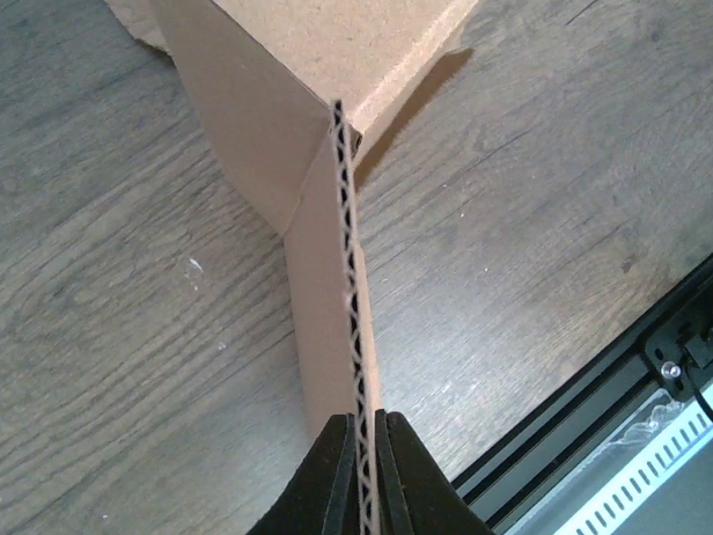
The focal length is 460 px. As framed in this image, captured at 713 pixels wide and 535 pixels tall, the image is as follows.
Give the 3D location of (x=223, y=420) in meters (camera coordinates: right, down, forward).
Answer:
(-0.098, 0.114, 0.336)

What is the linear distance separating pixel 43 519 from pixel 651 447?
488 mm

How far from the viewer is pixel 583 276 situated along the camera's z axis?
0.389 metres

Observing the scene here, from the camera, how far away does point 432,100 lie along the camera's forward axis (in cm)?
36.9

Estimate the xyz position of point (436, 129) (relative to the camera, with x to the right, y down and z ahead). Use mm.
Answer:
(65, -112, 369)

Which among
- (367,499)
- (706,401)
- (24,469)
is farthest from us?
(706,401)

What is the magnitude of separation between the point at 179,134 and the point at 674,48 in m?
0.439

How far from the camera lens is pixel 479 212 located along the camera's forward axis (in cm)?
37.3

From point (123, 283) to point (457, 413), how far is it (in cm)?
27.6

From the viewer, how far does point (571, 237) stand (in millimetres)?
387

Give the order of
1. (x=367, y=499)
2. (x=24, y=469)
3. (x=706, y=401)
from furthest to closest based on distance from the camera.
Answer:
(x=706, y=401)
(x=24, y=469)
(x=367, y=499)

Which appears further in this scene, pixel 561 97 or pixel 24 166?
pixel 561 97

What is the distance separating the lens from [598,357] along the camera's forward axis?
39.3cm

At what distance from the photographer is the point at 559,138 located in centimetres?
38.7

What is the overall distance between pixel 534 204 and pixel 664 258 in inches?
5.49

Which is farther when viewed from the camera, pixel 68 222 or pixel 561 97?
pixel 561 97

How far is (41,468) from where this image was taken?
0.314m

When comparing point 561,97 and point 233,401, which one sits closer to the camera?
point 233,401

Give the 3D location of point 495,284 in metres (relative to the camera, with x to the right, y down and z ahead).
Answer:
(0.116, 0.014, 0.375)

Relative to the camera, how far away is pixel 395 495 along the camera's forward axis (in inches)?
2.41

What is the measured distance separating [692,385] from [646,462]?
0.080 m

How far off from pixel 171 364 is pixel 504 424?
26.9cm

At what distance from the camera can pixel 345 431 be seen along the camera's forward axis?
0.081m
